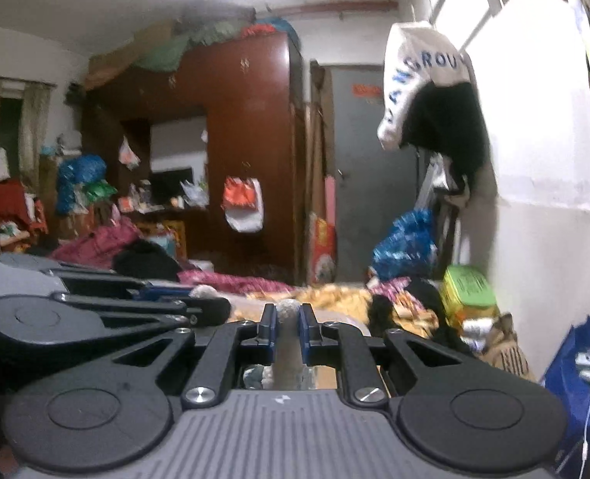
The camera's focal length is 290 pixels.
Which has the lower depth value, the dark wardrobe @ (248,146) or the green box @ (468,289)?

the green box

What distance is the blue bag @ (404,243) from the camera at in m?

~1.39 m

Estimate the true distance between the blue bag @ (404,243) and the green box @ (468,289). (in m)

~0.53 m

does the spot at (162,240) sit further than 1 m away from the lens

yes

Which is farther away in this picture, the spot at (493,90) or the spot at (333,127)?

the spot at (333,127)

